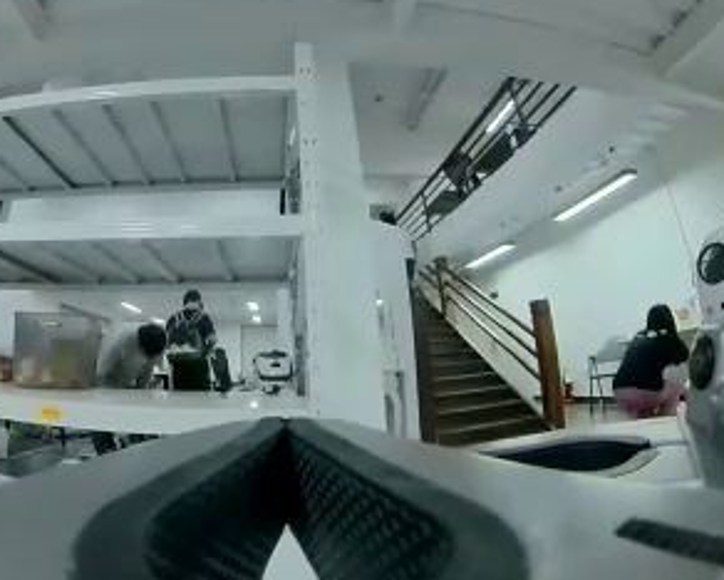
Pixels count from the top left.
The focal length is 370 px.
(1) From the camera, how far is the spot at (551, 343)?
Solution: approximately 356.3 centimetres
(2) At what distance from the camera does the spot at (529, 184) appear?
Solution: approximately 415.9 centimetres
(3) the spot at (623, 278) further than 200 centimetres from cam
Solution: yes
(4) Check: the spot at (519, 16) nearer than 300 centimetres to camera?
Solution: yes
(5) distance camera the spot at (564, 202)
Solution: approximately 433.2 centimetres
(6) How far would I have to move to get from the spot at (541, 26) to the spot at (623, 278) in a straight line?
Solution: approximately 303.3 centimetres
